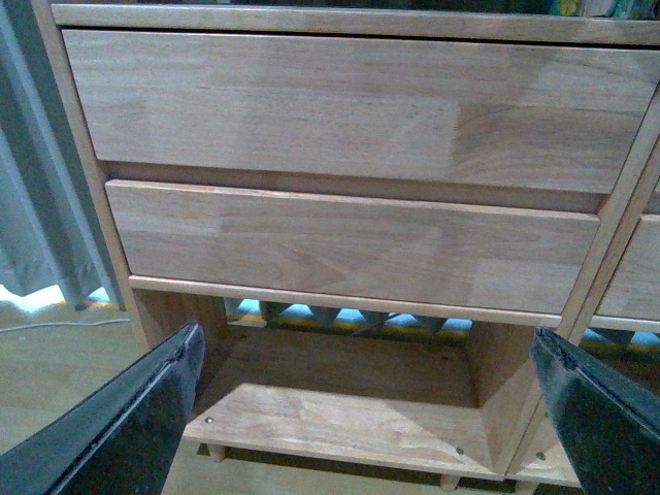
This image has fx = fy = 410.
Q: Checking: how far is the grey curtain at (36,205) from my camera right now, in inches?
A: About 38.9in.
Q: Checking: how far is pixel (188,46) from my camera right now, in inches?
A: About 14.9in.
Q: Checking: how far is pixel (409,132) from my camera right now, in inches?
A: About 15.5in.
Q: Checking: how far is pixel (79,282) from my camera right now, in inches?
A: About 46.0in.
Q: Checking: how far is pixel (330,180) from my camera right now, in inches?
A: About 17.3in.
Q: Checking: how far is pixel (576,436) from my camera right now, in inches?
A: About 3.4in.
